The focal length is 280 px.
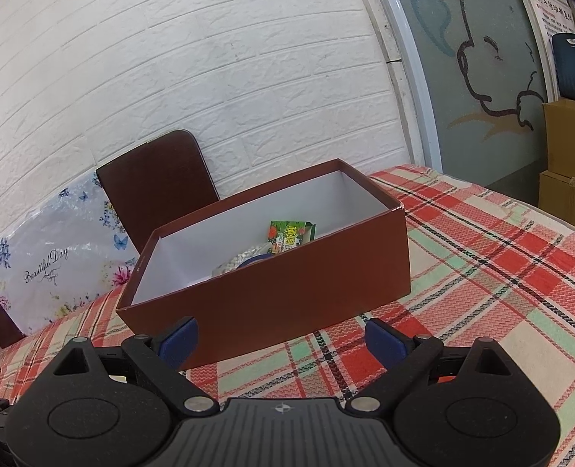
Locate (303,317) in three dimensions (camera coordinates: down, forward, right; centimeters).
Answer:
(7.9, 25.9, 1.6)

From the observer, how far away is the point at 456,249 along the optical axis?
29.6cm

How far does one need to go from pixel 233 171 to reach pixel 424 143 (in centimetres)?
46.6

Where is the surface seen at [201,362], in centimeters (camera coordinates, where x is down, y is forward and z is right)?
(13.5, 27.0, -9.1)

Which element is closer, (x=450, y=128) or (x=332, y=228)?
(x=332, y=228)

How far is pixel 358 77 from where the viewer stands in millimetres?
562

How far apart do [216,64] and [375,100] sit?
1.180 feet

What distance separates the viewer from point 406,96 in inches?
23.09

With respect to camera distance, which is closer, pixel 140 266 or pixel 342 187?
pixel 140 266

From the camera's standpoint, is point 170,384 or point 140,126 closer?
point 170,384

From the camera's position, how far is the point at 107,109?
1.453ft

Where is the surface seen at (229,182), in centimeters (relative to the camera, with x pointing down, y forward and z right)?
(-10.5, 56.8, -11.8)

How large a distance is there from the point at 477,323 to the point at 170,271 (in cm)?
37.7

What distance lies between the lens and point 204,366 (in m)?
0.271

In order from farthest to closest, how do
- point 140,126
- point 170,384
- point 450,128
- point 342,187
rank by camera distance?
point 450,128 > point 140,126 > point 342,187 > point 170,384

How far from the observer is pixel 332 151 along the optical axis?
60.6 cm

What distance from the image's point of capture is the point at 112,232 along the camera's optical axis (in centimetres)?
50.2

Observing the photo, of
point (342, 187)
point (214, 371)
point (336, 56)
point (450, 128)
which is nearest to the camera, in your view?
point (214, 371)

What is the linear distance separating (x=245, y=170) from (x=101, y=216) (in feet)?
1.034

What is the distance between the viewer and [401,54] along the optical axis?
1.777 feet

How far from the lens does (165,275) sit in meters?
0.356

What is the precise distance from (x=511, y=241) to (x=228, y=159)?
0.505m

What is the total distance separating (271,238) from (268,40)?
0.419 m
